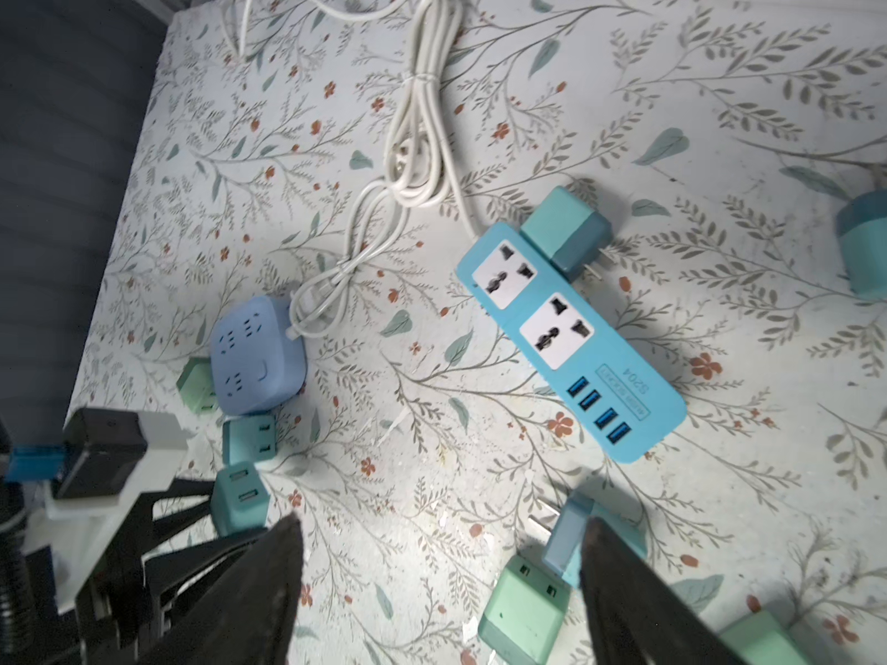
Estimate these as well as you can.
Query: If someone blew on the blue power strip from the side facing away from the middle of the photo, which way would it drift in the image, left or right?
Result: left
Query: Sorting by position in the frame with the highest in the image listed first, which of the teal plug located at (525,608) or the blue power strip comes first?
Result: the blue power strip
Query: Treating the picture as a map oriented with north at the top, which is further south: the teal plug or the blue power strip?
Result: the teal plug
Query: If something struck the blue power strip on its left as seen in the photo, would the blue power strip move toward the edge or the middle of the frame?
Result: the edge
